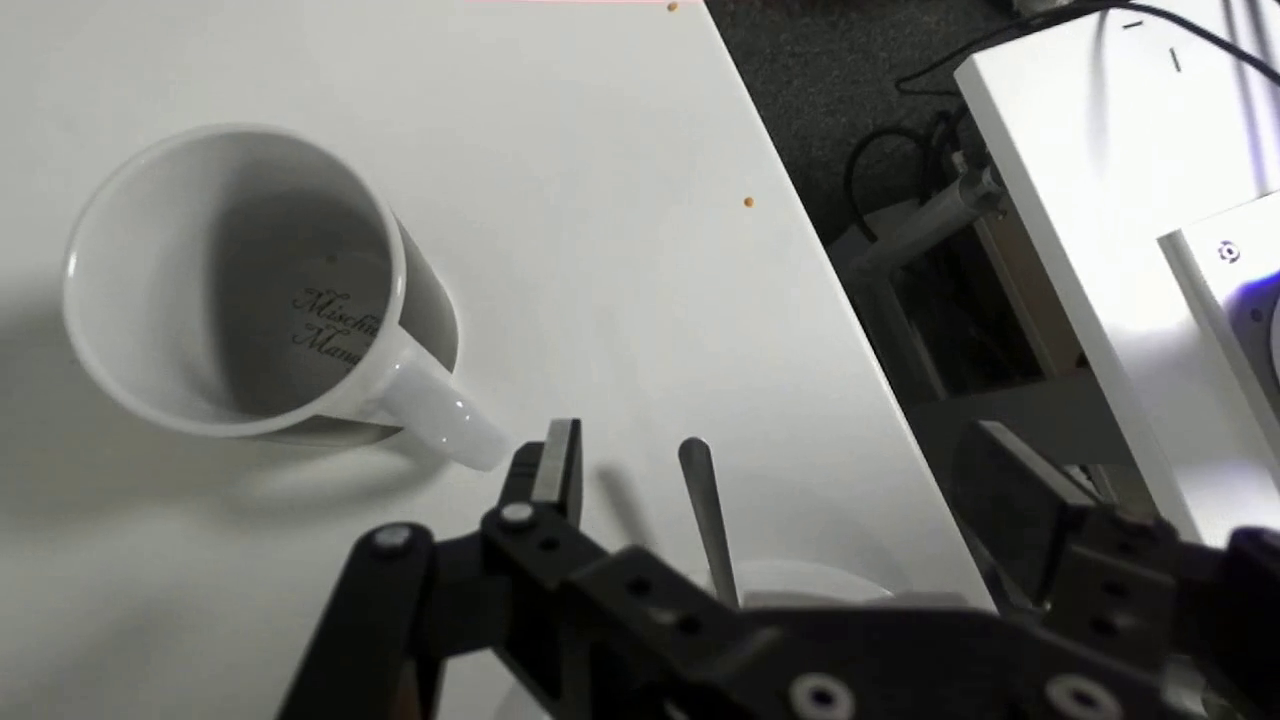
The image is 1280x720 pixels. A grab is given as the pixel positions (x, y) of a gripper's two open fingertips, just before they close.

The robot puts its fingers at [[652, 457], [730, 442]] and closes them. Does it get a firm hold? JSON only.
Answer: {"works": true}

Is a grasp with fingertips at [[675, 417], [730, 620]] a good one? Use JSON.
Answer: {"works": true}

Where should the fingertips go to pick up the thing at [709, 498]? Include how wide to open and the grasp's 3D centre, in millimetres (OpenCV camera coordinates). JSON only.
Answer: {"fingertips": [[668, 526], [746, 503]], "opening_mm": 33, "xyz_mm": [27, 61, 290]}

